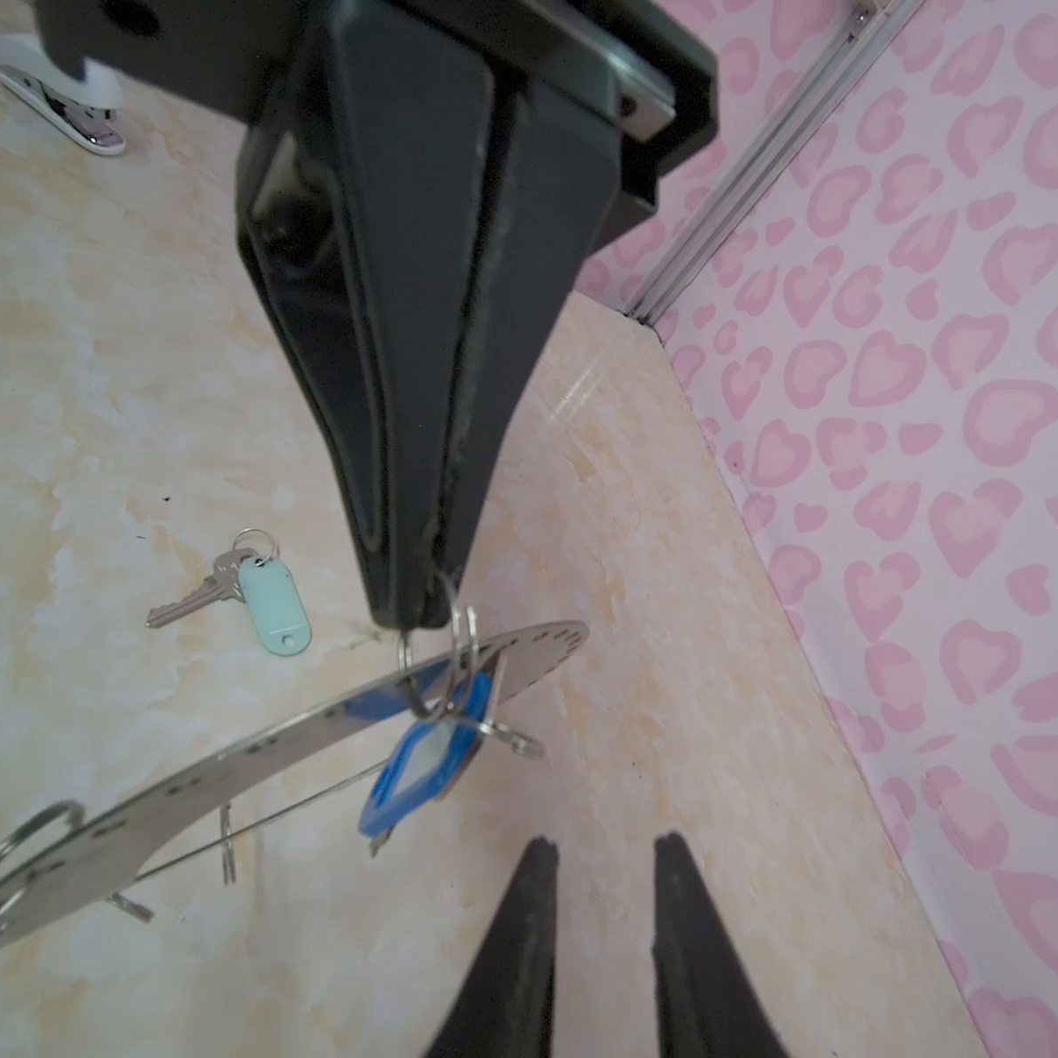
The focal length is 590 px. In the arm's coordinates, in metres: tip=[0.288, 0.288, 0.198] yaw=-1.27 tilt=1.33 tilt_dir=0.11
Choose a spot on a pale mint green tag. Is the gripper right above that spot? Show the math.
Pale mint green tag: at (265, 578)
Spot straight below the gripper: (272, 1032)
Offset right in the image: about -0.066 m
Offset up in the image: about 0.152 m
Image right, in the arm's axes = (cos(yaw), sin(yaw)) = (cos(-1.27), sin(-1.27)) = (0.296, -0.955)
Image up, in the arm's axes = (-sin(yaw), cos(yaw)) = (0.955, 0.296)
Move = offset right * image right + offset up * image up = -0.066 * (0.296, -0.955) + 0.152 * (0.955, 0.296) = (0.126, 0.108) m
New position = tip + move = (0.288, 0.288) + (0.126, 0.108) = (0.414, 0.396) m
Length of the move = sqrt(0.126^2 + 0.108^2) = 0.166 m
Lined up (within 0.02 m)? 0.166 >= 0.02, so no
